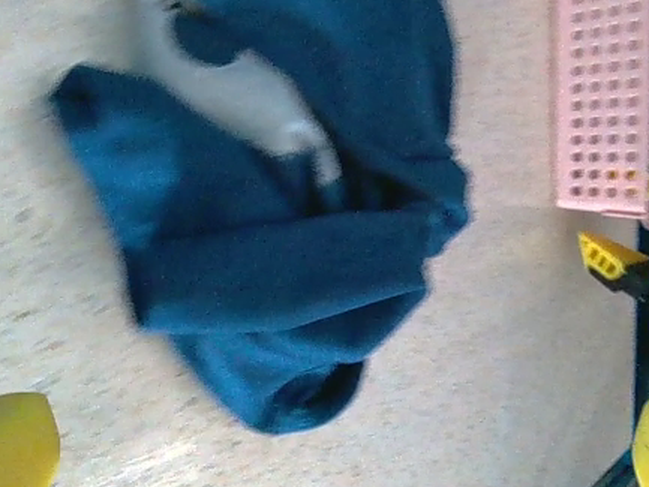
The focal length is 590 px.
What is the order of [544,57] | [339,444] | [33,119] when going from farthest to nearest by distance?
1. [544,57]
2. [339,444]
3. [33,119]

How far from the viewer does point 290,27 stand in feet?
0.792

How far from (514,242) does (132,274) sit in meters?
0.346

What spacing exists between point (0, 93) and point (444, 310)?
30.8 centimetres

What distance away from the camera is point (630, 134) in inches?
17.99

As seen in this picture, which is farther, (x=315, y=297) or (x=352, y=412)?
(x=352, y=412)

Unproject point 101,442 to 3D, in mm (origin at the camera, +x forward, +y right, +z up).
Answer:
(259, -97, -86)

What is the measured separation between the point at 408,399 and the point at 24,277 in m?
0.262

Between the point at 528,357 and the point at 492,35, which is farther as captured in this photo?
the point at 528,357

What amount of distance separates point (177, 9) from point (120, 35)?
1.34 inches

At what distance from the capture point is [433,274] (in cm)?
40.8

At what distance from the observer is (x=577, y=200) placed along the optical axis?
0.501 meters

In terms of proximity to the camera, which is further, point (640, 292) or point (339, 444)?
point (640, 292)

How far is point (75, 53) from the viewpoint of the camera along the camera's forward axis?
233 mm

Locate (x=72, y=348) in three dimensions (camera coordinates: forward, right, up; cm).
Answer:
(24.6, -10.5, -4.3)

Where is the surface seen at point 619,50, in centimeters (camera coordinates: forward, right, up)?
(45.1, 23.6, 15.4)

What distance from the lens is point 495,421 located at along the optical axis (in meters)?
0.482

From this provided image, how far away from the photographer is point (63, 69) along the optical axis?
0.758ft

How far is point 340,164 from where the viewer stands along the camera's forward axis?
0.258m

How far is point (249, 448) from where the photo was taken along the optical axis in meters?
0.313

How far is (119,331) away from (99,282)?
2.4 centimetres

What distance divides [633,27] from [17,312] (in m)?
0.462

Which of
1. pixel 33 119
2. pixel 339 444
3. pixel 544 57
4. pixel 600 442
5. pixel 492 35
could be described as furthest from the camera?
pixel 600 442
